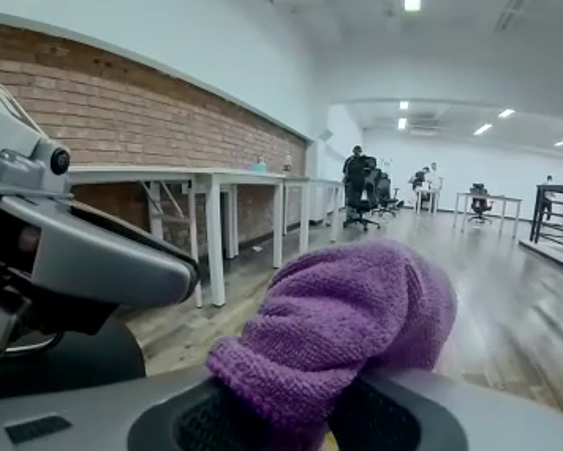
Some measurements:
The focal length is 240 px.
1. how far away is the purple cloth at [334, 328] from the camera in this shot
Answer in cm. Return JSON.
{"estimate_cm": 7.3}
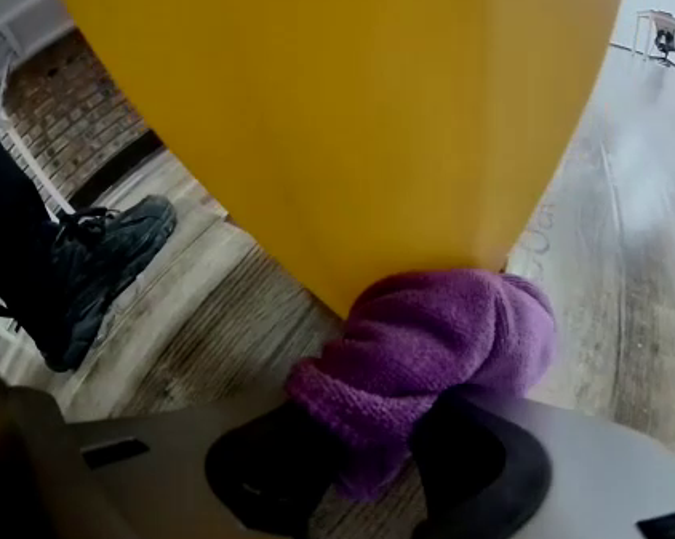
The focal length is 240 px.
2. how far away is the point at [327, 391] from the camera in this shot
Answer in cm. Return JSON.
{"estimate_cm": 7.4}
